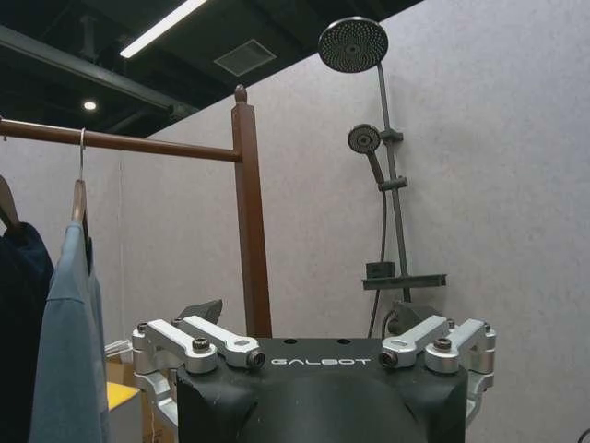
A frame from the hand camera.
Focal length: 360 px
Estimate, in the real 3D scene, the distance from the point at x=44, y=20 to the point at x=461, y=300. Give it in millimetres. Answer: 4911
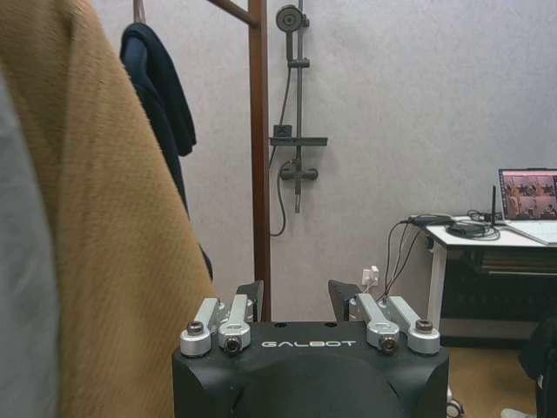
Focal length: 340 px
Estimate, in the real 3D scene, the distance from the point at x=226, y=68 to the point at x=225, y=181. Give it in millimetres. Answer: 572
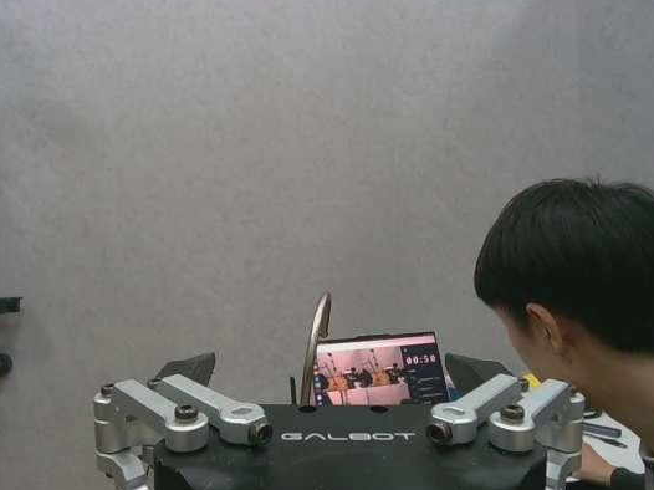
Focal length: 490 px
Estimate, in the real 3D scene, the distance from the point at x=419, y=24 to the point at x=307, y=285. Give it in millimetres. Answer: 877
